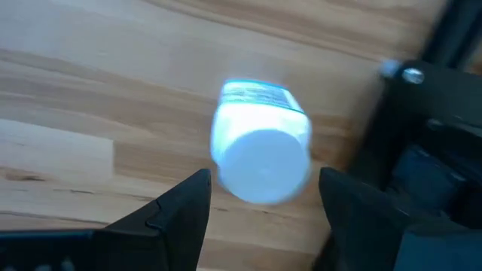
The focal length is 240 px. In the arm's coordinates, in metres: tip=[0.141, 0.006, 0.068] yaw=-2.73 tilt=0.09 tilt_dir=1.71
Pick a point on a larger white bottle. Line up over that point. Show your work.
Larger white bottle: pixel (263, 151)
Where the gripper would land: (268, 178)
Error right in the picture: about -0.003 m
Error up in the picture: about 0.015 m
Picture right, in the arm's axes = (cos(yaw), sin(yaw)) = (cos(-2.73), sin(-2.73)) = (-0.916, -0.400)
Picture up, in the arm's axes = (-sin(yaw), cos(yaw)) = (0.400, -0.916)
Move = error right * picture right + error up * picture up = -0.003 * (-0.916, -0.400) + 0.015 * (0.400, -0.916) = (0.009, -0.013) m
New position = tip + move = (0.141, 0.006) + (0.009, -0.013) = (0.150, -0.007) m
Length of the move = sqrt(0.009^2 + (-0.013)^2) = 0.016 m
Lined up before moving (within 0.02 m)? 0.016 < 0.02, so yes
